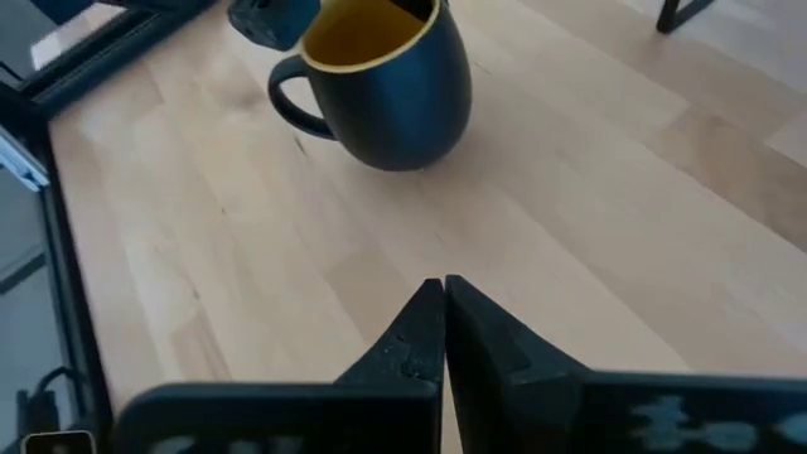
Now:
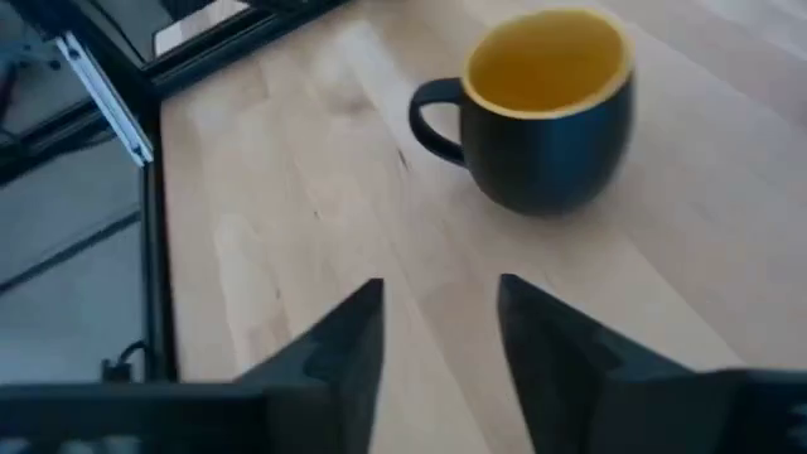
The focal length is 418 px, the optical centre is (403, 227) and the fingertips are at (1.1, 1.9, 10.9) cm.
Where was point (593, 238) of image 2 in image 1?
[463, 187]
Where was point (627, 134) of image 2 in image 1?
[462, 72]
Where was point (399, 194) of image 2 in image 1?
[298, 179]
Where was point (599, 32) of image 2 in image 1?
out of view
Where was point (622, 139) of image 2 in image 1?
[459, 77]
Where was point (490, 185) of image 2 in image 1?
[360, 150]
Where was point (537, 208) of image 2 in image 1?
[405, 162]
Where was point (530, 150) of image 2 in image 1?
[375, 104]
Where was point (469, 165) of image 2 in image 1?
[337, 137]
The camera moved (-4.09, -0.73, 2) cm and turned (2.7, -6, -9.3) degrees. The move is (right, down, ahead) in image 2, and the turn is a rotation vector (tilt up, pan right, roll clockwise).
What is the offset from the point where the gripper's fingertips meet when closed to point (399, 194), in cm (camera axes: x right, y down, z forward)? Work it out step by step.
In image 1: (298, 179)
Lens distortion: small
Without the rotation = (298, 179) rotated by (-2.7, 6, 9.3) degrees = (351, 187)
Disparity in x = 351 - 399 = -48 px
Pixels from centre = 351 - 403 = -52 px
Depth = (focal length * move right - pixels from centre * move ahead) / disparity = (418 * (-4.09) - (-52) * 2) / (-48) = (-1709.62 - (-104)) / (-48) = -1605.62 / (-48) = 33.5 cm
Right of the camera = (x - centre x) * depth / focal length = (399 - 403) * 33.5 / 418 = -0.3 cm
Down from the camera = (y - centre y) * depth / focal length = (194 - 227) * 33.5 / 418 = -2.6 cm
Offset = (right, down, depth) - fingertips = (-0.3, -2.6, 33.5) - (1.1, 1.9, 10.9) = (-1.4, -4.5, 22.6) cm
If I closed now, would that point be between the fingertips? no
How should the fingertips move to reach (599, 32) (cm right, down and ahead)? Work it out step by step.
In image 1: out of view, so can't triangulate
Estimated depth ~ 22.7 cm
Right of the camera ~ 10.8 cm
Down from the camera ~ -10.7 cm
Offset = (right, down, depth) - fingertips = (10.8, -10.7, 22.7) - (1.1, 1.9, 10.9) = (9.7, -12.6, 11.8) cm
If I closed now, would that point be between the fingertips? no
